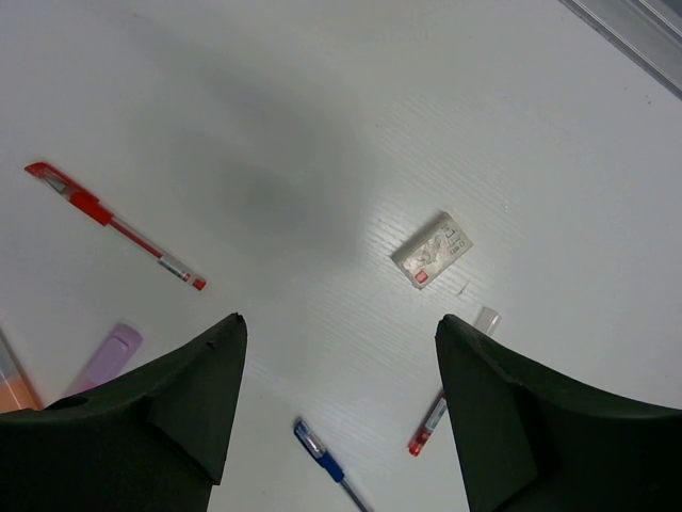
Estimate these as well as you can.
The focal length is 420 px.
After turning the printed photo 180 degrees, which side of the red pen at (x=83, y=200) is the small white eraser block at (x=441, y=242) on, right or left?
Answer:
left
To push the lilac marker at (x=122, y=344) away from the blue pen at (x=309, y=440), which side of the lilac marker at (x=122, y=344) does my hand go on, left or right, from the camera's view?
Answer:
right
Sweeping across the picture rightward, which of the red pen at (x=83, y=200) or the small white eraser block at (x=441, y=242) gets touched first?
Answer:
the red pen
Would pushing the lilac marker at (x=122, y=344) to the left, as seen from the camera, move it toward the blue pen at (x=309, y=440)?
Answer:
no
If pixel rows were numbered from the bottom of the photo upward, which of the small white eraser block at (x=441, y=242) or the lilac marker at (x=122, y=344) would sit on a lower-numbered row?
Answer:
the lilac marker
